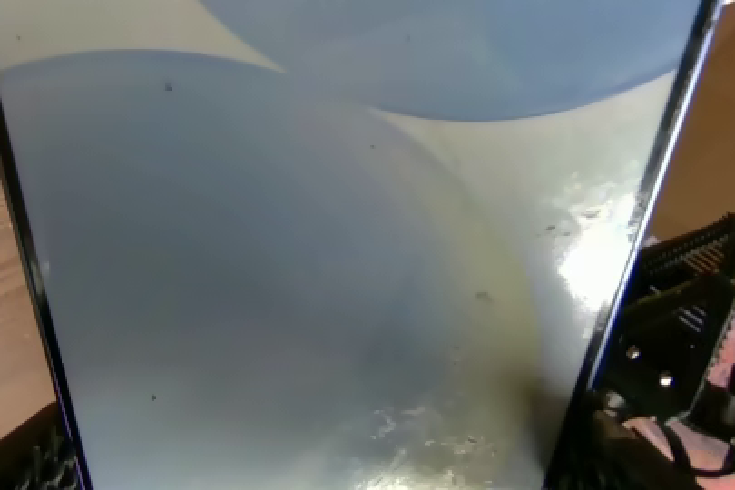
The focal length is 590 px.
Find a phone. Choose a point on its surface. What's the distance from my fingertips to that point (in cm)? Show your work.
Where the fingertips would meet: at (289, 434), depth ≈ 9.5 cm
Phone: at (336, 98), depth ≈ 6.5 cm
Forward = object depth - fingertip depth = 6.5 - 9.5 = -3.0 cm
Right of the fingertips ≈ 0.5 cm
Down from the fingertips ≈ -4.8 cm
Total distance = sqrt(forward^2 + right^2 + down^2) = sqrt((-3.0)^2 + 0.5^2 + (-4.8)^2) = 5.7 cm
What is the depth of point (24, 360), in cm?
31.3
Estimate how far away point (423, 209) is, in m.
0.070
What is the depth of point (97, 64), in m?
0.063
